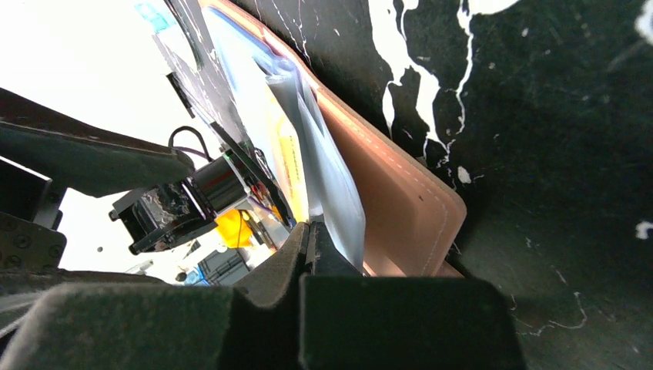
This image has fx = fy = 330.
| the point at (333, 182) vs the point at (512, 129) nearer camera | the point at (512, 129) |
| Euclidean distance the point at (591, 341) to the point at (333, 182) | 78 millimeters |
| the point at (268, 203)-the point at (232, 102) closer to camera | the point at (232, 102) |
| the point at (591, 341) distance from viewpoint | 75 millimeters |
